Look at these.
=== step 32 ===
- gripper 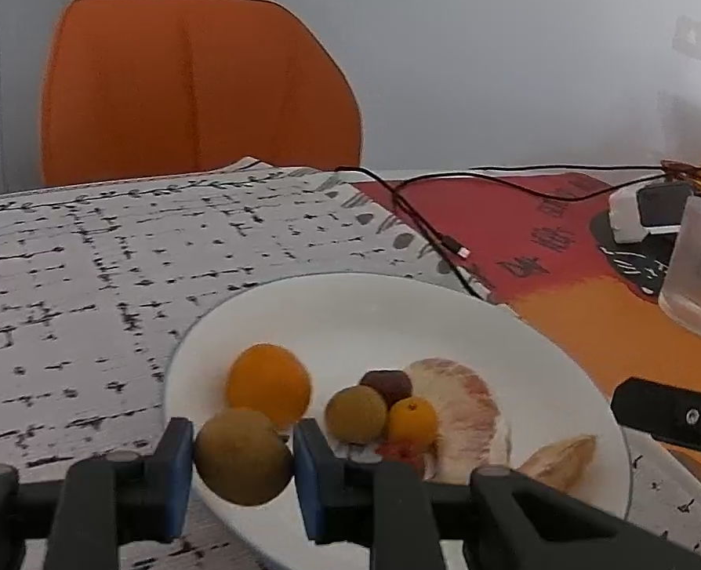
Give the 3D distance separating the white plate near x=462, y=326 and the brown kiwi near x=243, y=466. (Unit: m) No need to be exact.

Roughly 0.21 metres

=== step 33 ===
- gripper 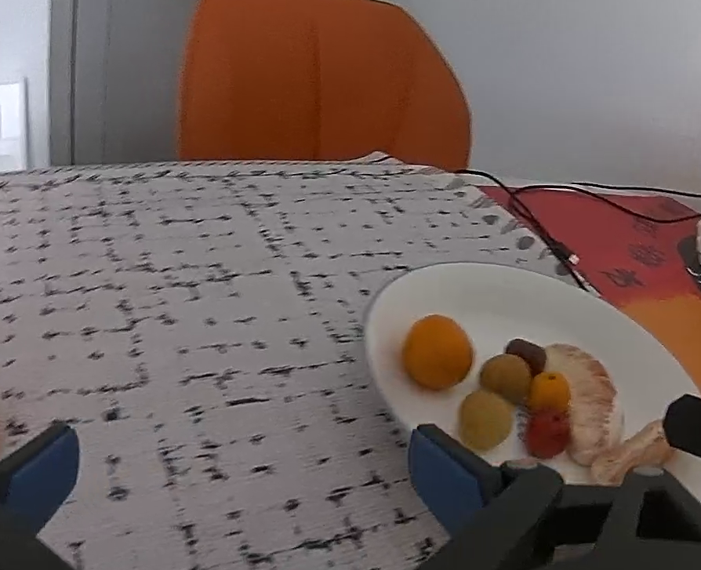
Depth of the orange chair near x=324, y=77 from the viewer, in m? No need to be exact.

Roughly 0.82 metres

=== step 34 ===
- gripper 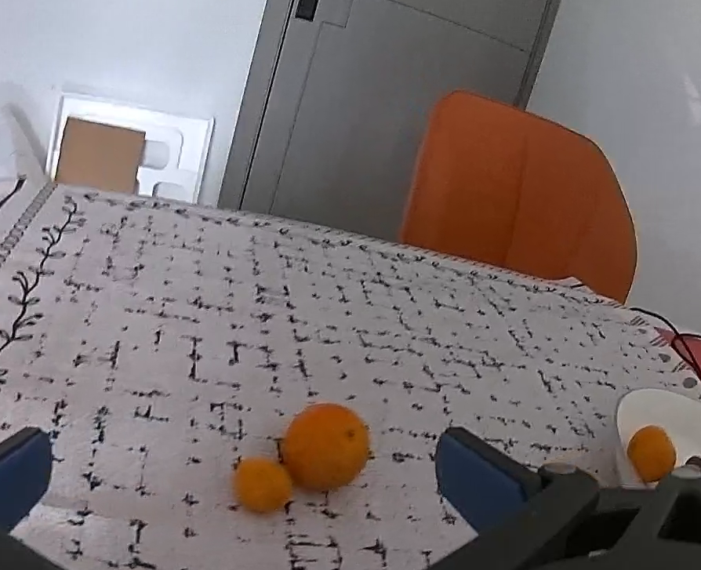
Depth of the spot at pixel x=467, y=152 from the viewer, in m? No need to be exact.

Roughly 0.81 metres

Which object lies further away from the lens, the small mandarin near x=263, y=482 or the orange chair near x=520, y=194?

The orange chair

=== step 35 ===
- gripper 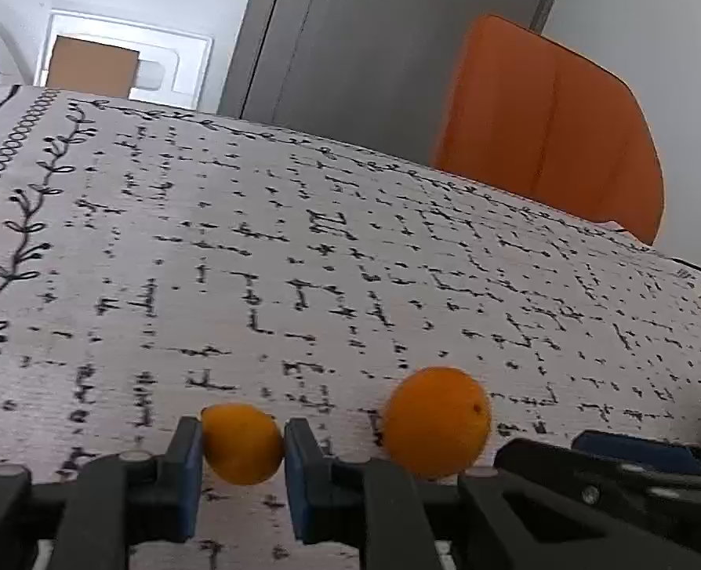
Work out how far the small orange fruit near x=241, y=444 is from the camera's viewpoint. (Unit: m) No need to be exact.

Roughly 0.14 metres

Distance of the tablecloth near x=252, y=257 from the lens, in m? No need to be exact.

Roughly 0.28 metres

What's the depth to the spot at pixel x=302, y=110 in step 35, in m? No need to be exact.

Roughly 1.67 metres

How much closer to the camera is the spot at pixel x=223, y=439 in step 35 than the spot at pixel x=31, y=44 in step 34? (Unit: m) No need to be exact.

1.26 metres

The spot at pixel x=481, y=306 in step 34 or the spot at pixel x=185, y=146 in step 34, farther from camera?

The spot at pixel x=185, y=146 in step 34

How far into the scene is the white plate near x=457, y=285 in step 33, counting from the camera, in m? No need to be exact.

Roughly 0.35 metres

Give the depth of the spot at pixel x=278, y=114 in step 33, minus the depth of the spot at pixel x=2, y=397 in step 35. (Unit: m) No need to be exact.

0.60 metres

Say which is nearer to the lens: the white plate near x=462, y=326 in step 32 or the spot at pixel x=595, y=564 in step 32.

The spot at pixel x=595, y=564 in step 32

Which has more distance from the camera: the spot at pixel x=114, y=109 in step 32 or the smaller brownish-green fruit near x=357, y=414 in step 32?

The spot at pixel x=114, y=109 in step 32

